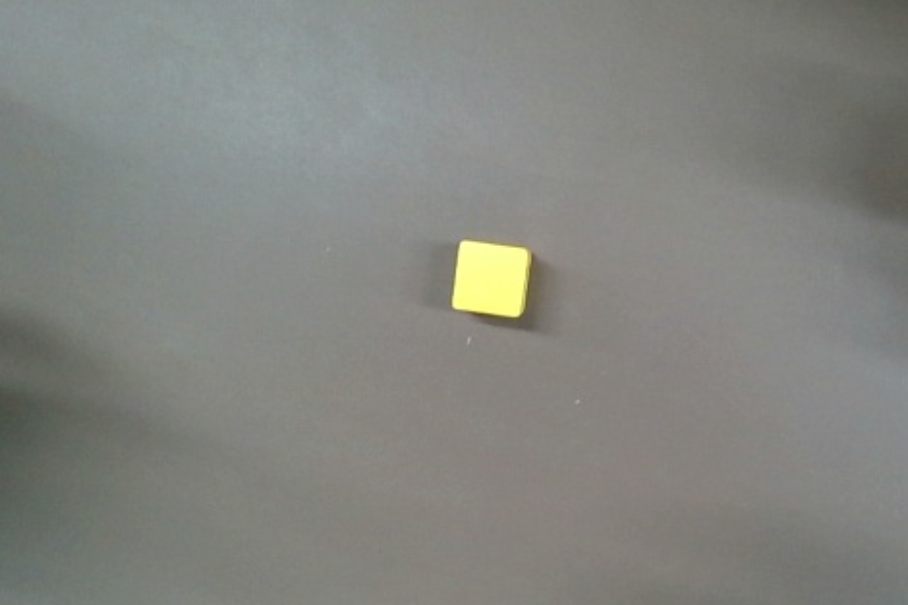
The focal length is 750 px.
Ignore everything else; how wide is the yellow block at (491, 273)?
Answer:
It measures about 5.0 cm.
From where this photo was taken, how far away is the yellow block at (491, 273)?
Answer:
I'd say 53.4 cm.
